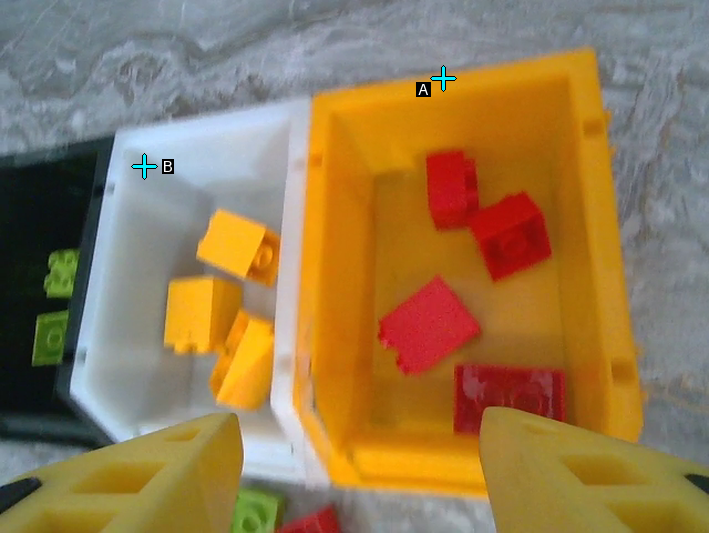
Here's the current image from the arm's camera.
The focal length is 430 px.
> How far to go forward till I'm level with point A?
~13.2 centimetres
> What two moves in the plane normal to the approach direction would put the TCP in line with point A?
Right 3.7 centimetres; up 6.6 centimetres
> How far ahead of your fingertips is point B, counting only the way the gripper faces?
~17.8 centimetres
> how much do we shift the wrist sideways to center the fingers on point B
Left 12.2 centimetres
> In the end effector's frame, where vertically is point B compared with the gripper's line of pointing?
Up 1.9 centimetres
